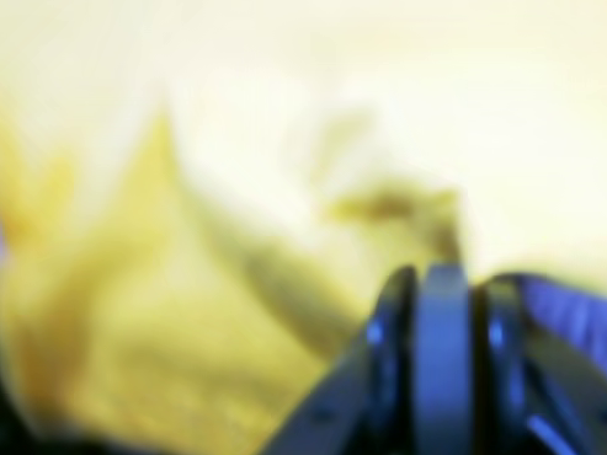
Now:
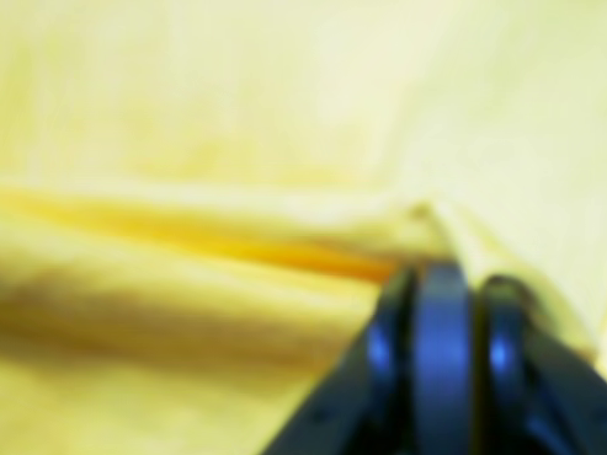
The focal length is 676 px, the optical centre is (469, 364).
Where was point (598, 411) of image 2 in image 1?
on the gripper
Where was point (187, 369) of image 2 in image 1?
out of view
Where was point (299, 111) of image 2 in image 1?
out of view
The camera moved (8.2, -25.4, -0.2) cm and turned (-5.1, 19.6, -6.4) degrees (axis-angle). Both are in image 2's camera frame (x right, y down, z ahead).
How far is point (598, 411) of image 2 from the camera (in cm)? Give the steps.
In image 1: it moves with the camera, so can't triangulate
Depth ≈ 8.4 cm
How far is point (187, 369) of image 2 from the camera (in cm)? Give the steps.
In image 1: out of view, so can't triangulate
Depth ≈ 15.4 cm
